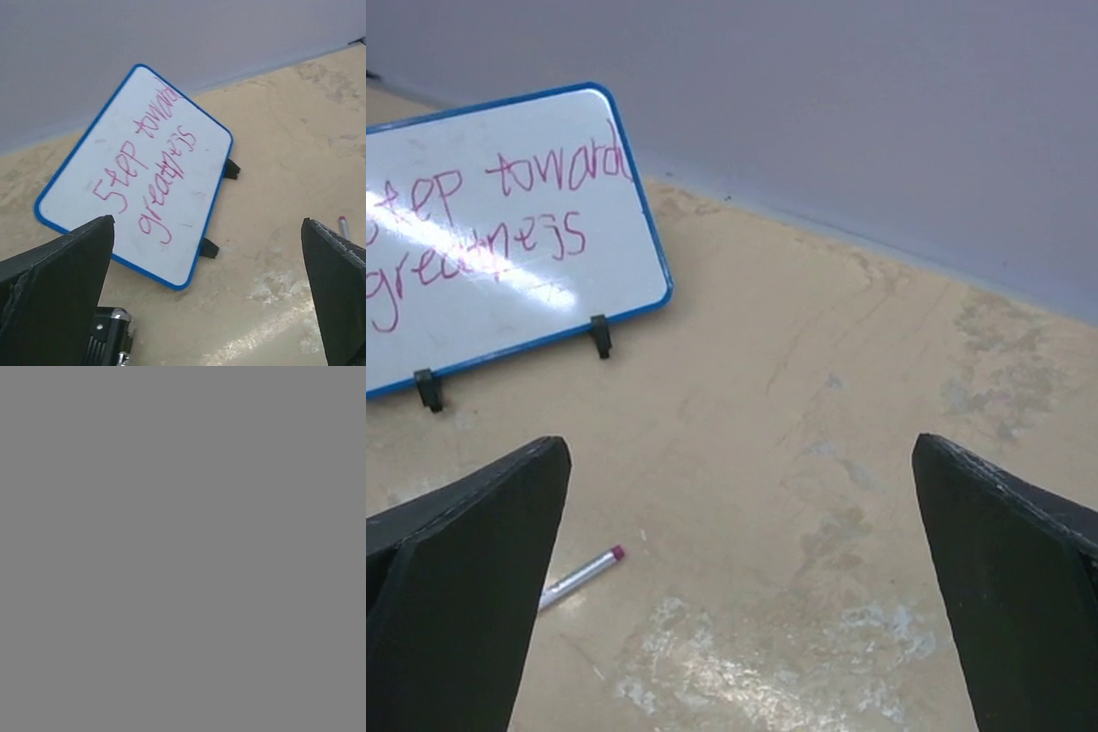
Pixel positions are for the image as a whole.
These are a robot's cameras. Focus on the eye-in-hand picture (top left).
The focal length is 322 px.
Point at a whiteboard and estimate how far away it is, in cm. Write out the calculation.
Location: (132, 172)
Edges: (81, 138), (214, 205)
Apparent size = sqrt((214 - 81)**2 + (205 - 138)**2) = 149 px
True size ~ 21.1 cm
Distance = focal length * true size / apparent size = 322 * 21.1 / 149 = 45.6 cm
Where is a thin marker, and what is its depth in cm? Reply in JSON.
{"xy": [343, 226], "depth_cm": 49.9}
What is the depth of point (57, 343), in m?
0.096
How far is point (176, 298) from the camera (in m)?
0.426
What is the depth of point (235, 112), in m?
0.670
